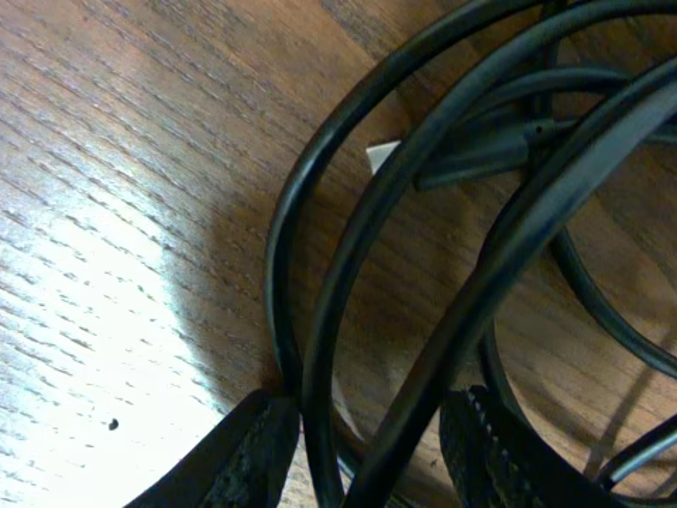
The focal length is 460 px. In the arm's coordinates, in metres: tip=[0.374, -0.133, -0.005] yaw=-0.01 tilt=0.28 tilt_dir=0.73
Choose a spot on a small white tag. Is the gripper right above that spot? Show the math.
Small white tag: at (384, 153)
Spot straight below the gripper: (358, 405)
Error right in the image ≈ 0.004 m
Error up in the image ≈ 0.054 m
Image right, in the arm's axes = (cos(yaw), sin(yaw)) = (cos(-0.01), sin(-0.01)) = (1.000, -0.010)
Image up, in the arm's axes = (-sin(yaw), cos(yaw)) = (0.010, 1.000)
Move = error right * image right + error up * image up = 0.004 * (1.000, -0.010) + 0.054 * (0.010, 1.000) = (0.005, 0.054) m
Goal = tip + move = (0.374, -0.133) + (0.005, 0.054) = (0.379, -0.079) m
Distance to move = sqrt(0.005^2 + 0.054^2) = 0.054 m
Lined up (within 0.02 m)? 0.054 >= 0.02, so no
